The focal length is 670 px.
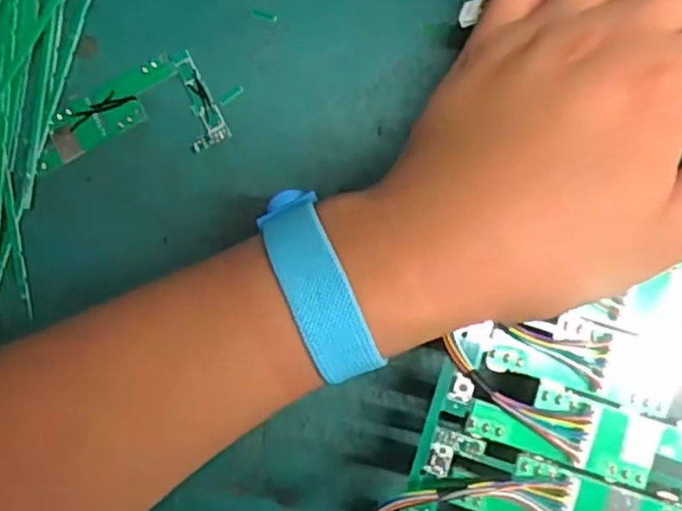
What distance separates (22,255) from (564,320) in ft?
0.744

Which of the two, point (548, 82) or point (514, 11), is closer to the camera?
point (548, 82)

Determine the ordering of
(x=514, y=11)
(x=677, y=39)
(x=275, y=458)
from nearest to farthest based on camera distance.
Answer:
1. (x=677, y=39)
2. (x=514, y=11)
3. (x=275, y=458)

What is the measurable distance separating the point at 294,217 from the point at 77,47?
0.155m

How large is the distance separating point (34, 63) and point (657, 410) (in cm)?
29.0

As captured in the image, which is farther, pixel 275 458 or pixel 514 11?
pixel 275 458

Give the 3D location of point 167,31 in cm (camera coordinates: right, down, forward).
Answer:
(-7.8, -10.1, 29.7)

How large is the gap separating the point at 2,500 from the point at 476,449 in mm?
180

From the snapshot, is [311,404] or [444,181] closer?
[444,181]

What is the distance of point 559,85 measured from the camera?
7.95 inches

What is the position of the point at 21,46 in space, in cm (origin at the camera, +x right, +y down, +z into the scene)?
(-14.5, -9.5, 29.6)

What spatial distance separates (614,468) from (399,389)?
8.4 centimetres

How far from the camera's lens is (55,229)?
0.293 meters

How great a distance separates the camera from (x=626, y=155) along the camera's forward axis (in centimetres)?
19.4

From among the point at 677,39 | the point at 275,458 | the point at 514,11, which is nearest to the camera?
the point at 677,39

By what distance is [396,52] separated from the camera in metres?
0.289

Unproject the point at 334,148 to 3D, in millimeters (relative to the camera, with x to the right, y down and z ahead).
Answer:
(-3, -46, 291)

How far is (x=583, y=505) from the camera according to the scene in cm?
23.6

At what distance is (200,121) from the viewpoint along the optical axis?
292 millimetres

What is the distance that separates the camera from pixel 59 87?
29.5cm

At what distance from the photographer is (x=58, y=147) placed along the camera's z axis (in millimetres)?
292

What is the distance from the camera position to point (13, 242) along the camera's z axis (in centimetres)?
29.0

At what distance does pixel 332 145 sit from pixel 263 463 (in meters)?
0.138
